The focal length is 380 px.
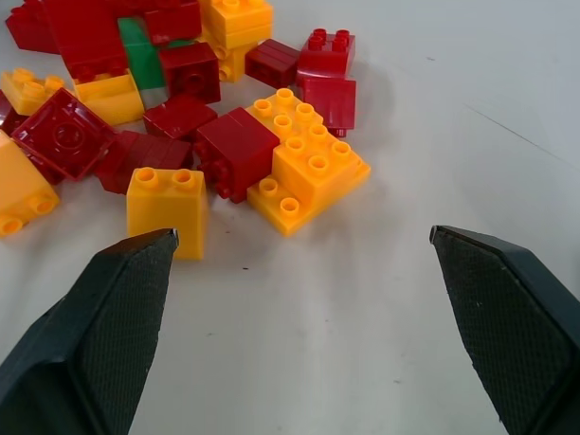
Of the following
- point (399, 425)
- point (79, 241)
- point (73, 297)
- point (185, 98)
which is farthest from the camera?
point (185, 98)

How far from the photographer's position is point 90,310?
0.201 ft

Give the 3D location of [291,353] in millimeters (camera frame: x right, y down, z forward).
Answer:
(1, 57, 156)

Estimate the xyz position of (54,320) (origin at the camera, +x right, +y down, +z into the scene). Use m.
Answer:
(-0.038, 0.017, 0.060)

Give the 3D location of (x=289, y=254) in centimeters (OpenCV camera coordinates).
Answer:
(0.0, 1.8, 18.4)

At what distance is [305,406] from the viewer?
0.145m

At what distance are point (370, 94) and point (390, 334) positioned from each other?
16.7 cm

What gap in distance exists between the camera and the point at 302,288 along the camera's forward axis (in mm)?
174

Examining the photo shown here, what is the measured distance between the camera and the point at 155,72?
9.07 inches

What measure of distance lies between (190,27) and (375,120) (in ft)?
0.411

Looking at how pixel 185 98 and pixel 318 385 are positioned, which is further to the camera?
pixel 185 98

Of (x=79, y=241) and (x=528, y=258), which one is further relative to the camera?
(x=79, y=241)

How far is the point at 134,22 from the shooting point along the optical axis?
0.217m

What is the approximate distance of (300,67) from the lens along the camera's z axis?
237mm

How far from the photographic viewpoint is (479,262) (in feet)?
0.262

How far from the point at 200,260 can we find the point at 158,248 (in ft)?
0.295

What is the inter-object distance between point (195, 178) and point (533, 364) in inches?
5.52

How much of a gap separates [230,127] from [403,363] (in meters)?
0.134

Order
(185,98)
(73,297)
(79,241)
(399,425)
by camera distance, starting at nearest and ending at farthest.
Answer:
(73,297) < (399,425) < (79,241) < (185,98)

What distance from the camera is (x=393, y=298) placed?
17.3cm

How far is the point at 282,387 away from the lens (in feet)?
0.489

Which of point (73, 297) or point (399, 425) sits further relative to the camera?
point (399, 425)

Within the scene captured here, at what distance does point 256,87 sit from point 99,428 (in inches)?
8.77
